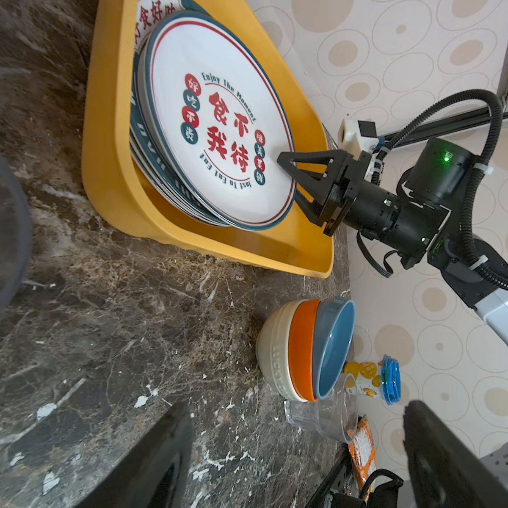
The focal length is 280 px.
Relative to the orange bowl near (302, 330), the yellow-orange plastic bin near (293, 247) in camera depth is farther.
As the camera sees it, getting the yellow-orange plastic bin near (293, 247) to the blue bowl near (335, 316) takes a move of 4.8 centimetres right, 7.4 centimetres down and 16.2 centimetres back.
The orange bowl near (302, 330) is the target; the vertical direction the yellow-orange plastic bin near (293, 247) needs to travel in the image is down.
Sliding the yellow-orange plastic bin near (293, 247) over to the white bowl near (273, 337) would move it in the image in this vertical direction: down.
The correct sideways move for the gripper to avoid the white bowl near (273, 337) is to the right.
